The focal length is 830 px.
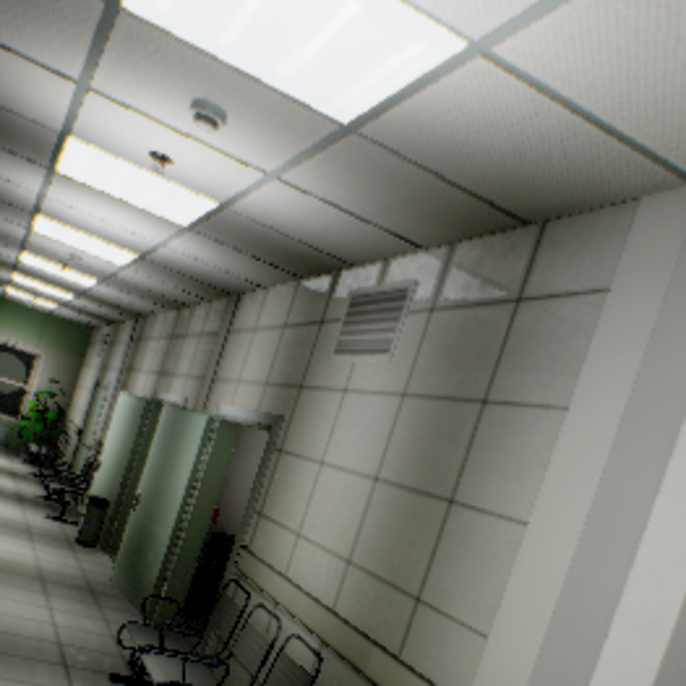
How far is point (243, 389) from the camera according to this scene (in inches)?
292

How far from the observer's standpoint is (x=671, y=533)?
3.19 m

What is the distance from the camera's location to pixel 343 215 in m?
4.94

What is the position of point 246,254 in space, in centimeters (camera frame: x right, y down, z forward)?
(-75, -61, 674)

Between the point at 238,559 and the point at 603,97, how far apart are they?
4.17 metres

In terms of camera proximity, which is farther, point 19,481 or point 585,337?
point 19,481

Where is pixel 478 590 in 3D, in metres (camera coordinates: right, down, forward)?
(0.57, 1.05, 3.40)

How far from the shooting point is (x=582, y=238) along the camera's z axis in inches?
147

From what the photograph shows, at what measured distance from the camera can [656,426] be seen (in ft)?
10.2

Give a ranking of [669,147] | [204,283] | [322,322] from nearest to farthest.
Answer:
[669,147], [322,322], [204,283]

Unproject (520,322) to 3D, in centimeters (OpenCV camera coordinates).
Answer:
(80, -6, 392)

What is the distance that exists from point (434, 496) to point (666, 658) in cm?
128

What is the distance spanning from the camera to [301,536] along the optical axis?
206 inches

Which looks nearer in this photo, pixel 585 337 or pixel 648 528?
pixel 648 528

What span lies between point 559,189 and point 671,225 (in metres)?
0.55

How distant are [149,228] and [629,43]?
4.96 metres

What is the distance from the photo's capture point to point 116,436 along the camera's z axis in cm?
1142

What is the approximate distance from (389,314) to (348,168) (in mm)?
1211

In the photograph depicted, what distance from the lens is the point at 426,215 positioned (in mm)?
4480

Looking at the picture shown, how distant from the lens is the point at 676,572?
3205 millimetres

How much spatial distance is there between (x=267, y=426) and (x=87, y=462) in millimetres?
8065

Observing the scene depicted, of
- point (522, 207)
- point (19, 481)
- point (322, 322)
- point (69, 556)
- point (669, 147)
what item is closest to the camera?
point (669, 147)

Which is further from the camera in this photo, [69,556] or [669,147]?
[69,556]
